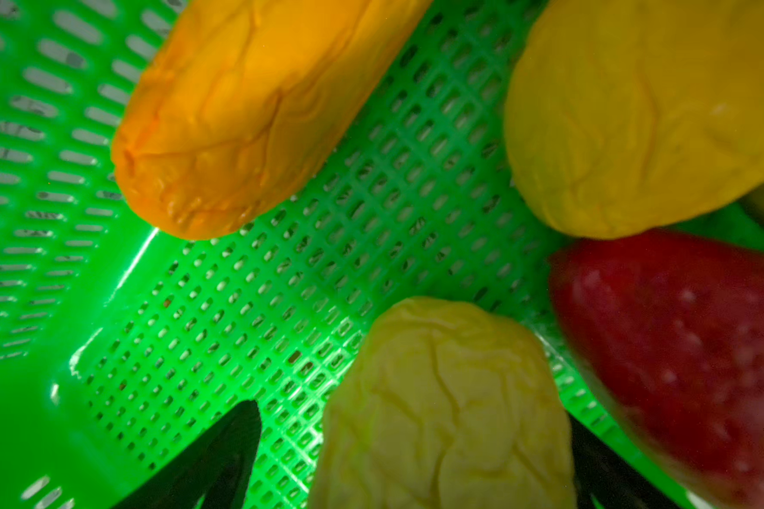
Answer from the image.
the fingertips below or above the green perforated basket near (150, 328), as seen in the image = below
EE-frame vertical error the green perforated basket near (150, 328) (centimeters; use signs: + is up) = 0.4
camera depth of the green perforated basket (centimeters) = 12.5
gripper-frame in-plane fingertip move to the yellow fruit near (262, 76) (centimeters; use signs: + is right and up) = -3.0, 9.1
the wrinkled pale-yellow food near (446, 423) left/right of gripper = right
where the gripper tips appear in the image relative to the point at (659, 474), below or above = above
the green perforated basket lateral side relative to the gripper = left
